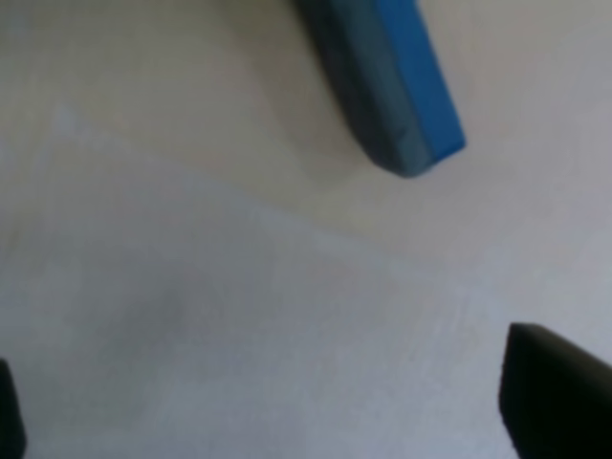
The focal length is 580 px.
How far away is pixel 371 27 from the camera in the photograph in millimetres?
201

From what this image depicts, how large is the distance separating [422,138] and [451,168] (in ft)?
0.206

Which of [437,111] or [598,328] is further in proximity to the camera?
[598,328]

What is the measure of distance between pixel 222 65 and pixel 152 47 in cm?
2.8

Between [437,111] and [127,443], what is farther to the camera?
[127,443]

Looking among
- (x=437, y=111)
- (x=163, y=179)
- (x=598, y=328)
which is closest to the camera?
(x=437, y=111)

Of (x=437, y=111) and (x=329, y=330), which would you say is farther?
(x=329, y=330)

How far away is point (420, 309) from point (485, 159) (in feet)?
0.257

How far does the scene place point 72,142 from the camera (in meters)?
0.247

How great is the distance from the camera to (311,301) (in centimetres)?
28.1

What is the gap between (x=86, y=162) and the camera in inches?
9.83

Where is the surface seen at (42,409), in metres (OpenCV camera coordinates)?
(-0.128, 0.080, 0.283)

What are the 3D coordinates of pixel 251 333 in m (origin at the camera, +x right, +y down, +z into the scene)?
(-0.029, 0.044, 0.283)

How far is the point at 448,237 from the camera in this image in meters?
0.280

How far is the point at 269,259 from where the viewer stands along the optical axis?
27.2cm

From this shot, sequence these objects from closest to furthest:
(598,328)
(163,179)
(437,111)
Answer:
(437,111) → (163,179) → (598,328)

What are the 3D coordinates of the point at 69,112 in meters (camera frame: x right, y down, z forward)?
(-0.100, -0.053, 0.243)

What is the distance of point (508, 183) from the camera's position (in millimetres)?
275

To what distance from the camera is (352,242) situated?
0.901 ft

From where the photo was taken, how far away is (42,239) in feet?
0.843

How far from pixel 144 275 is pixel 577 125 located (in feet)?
0.685

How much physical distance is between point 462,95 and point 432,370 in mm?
137

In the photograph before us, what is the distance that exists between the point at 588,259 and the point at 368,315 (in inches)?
4.43
